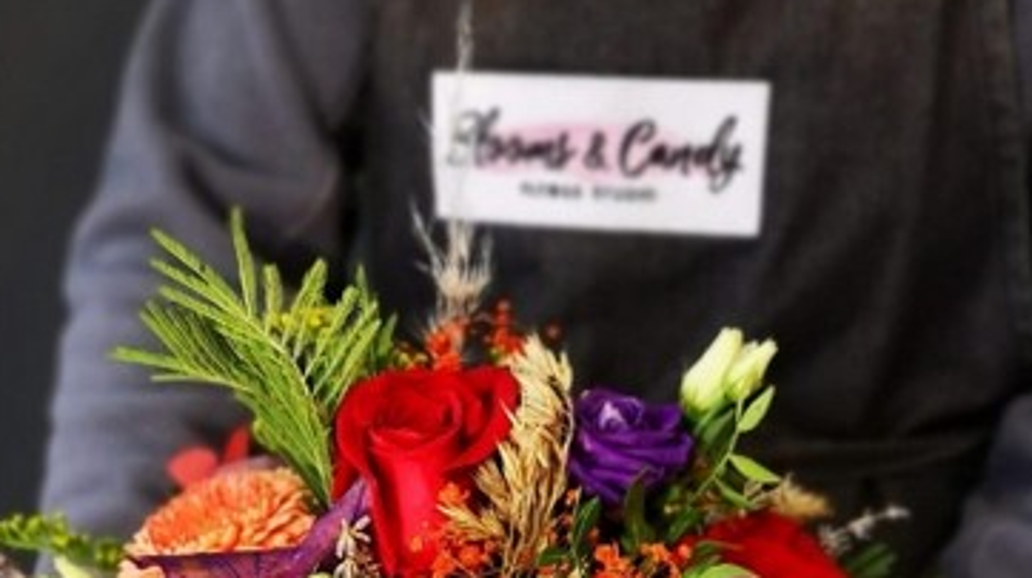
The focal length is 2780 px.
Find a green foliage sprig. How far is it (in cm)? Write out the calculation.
Position in the image: (266, 345)
Edge pixels: (155, 269), (343, 394)
Size in the image = √((343 - 155)² + (394 - 269)²) = 226 px
Physical size ≈ 7.0 cm
Distance from the camera = focal length × physical size / size in the image = 2780 × 7.0 / 226 = 86.1 cm
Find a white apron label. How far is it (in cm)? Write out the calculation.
Position in the image: (600, 152)
Edge pixels: (434, 143), (765, 160)
Size in the image = √((765 - 434)² + (160 - 143)²) = 331 px
Physical size ≈ 13.2 cm
Distance from the camera = focal length × physical size / size in the image = 2780 × 13.2 / 331 = 110.9 cm
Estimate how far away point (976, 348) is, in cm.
113.3
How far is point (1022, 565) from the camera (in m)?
1.065
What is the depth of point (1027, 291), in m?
1.112
